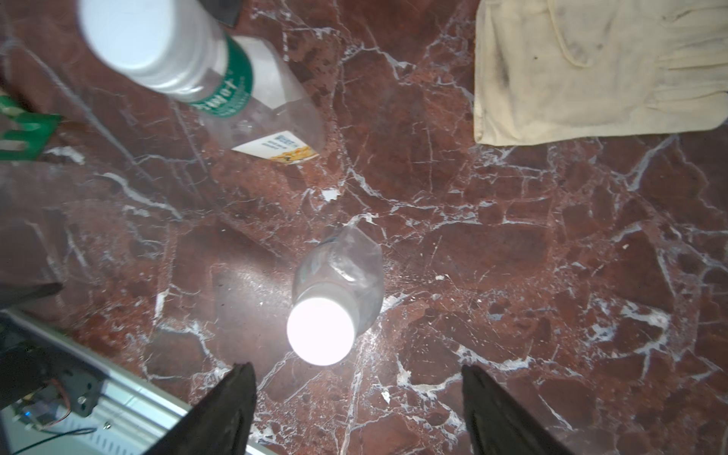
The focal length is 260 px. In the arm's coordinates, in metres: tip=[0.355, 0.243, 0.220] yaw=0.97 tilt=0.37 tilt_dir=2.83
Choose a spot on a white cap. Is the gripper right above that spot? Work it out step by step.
White cap: at (324, 318)
Where the gripper would land: (376, 254)
Error right in the picture ~ -0.022 m
Error up in the picture ~ 0.001 m
Picture right, in the arm's axes = (cos(yaw), sin(yaw)) = (cos(0.97), sin(0.97)) = (0.565, 0.825)
Picture up, in the arm's axes = (-sin(yaw), cos(yaw)) = (-0.825, 0.565)
Move = error right * picture right + error up * picture up = -0.022 * (0.565, 0.825) + 0.001 * (-0.825, 0.565) = (-0.013, -0.018) m
Target = tip + move = (0.355, 0.243) + (-0.013, -0.018) = (0.342, 0.225) m
Length of the move = sqrt((-0.013)**2 + (-0.018)**2) = 0.022 m
Lined up (within 0.02 m)? 0.022 >= 0.02, so no
